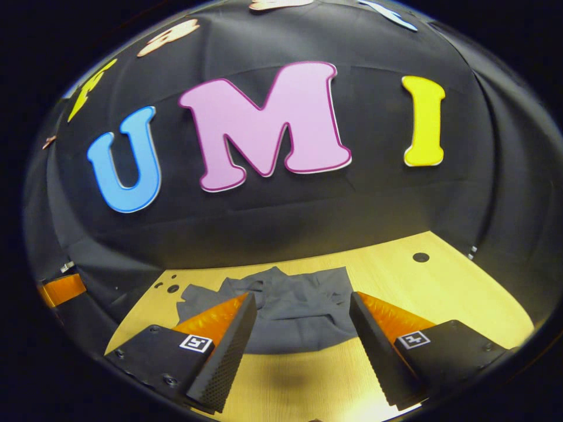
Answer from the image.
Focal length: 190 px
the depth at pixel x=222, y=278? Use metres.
0.573 metres

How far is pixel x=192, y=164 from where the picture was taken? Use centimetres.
40.0 centimetres

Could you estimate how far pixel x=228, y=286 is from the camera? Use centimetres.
49.9 centimetres

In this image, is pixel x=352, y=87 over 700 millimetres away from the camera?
no

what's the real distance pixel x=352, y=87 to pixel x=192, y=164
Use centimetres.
42.2 centimetres

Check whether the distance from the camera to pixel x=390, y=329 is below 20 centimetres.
yes

